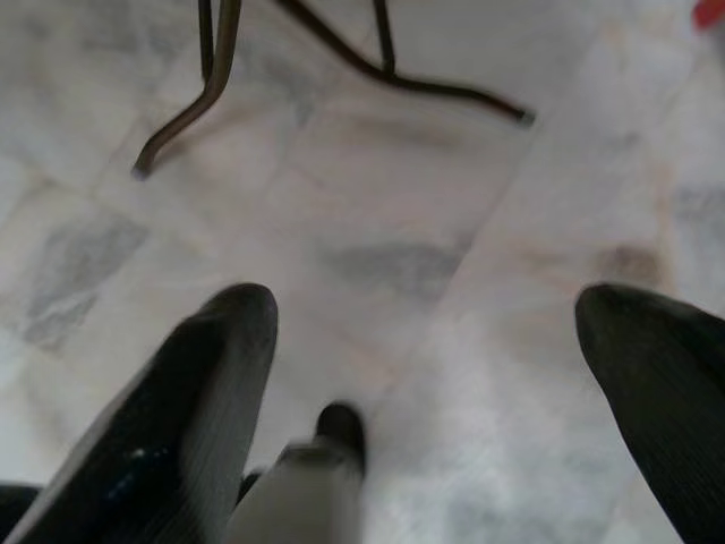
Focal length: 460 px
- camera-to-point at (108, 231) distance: 30 inches
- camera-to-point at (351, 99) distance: 30 inches
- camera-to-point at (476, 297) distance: 25 inches
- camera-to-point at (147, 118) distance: 33 inches
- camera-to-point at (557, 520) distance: 23 inches
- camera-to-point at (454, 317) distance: 25 inches
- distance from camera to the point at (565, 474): 23 inches
